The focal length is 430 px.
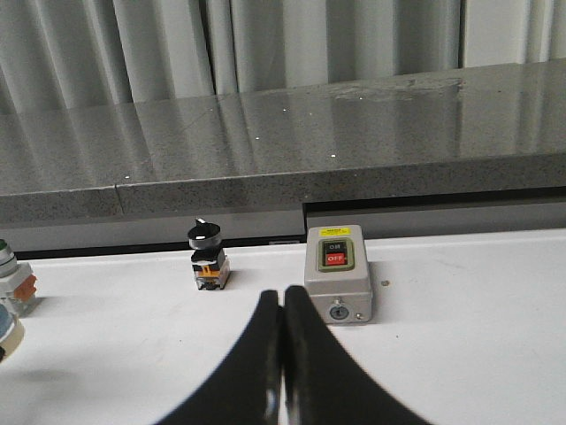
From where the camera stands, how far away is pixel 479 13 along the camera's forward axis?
38.13 inches

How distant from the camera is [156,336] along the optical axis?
1.348 ft

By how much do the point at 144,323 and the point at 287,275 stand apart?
154mm

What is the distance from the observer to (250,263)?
510 millimetres

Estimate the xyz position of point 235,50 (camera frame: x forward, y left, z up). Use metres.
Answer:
(1.051, 0.107, 0.363)

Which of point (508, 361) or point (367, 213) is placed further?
point (367, 213)

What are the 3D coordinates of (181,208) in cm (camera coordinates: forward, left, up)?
(52.7, 11.9, -0.8)

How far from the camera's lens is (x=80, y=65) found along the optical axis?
44.40 inches

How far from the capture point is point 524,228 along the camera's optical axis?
1.648 feet

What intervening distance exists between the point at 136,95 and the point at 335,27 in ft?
1.717

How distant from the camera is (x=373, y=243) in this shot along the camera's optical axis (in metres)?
0.515

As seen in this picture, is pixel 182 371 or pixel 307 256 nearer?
pixel 182 371

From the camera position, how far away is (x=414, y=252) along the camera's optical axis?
0.487m

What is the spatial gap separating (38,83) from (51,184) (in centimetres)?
75.6

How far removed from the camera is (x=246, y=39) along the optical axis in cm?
103.6

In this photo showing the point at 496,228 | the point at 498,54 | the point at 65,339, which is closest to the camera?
the point at 65,339

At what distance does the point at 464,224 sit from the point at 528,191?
0.075m

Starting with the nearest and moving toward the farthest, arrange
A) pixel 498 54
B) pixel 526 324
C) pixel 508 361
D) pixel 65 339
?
1. pixel 508 361
2. pixel 526 324
3. pixel 65 339
4. pixel 498 54

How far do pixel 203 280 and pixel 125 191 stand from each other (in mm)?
154

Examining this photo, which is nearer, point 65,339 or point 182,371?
point 182,371

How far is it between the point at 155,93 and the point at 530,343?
3.343ft

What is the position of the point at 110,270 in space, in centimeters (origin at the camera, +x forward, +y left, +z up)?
(53.2, 20.7, -8.3)

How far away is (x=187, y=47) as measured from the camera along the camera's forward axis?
3.449 feet
